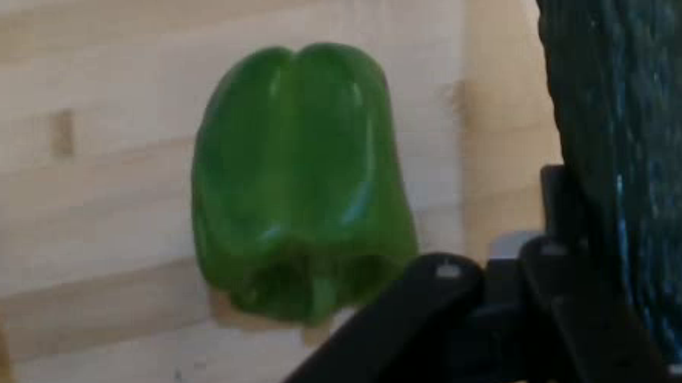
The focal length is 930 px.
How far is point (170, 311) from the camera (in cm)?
32.8
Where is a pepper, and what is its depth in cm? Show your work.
Pixel: (299, 182)
Endpoints: (269, 47), (320, 323)
Span in pixels = sqrt((320 - 269)^2 + (323 - 47)^2) = 281 px
True span ≈ 9.0 cm
Distance = focal length * true span / span in pixels = 930 * 9.0 / 281 = 29.8 cm
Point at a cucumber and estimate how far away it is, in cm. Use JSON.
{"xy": [625, 59], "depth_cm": 15.9}
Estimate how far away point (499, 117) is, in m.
0.354
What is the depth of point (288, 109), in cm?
29.3
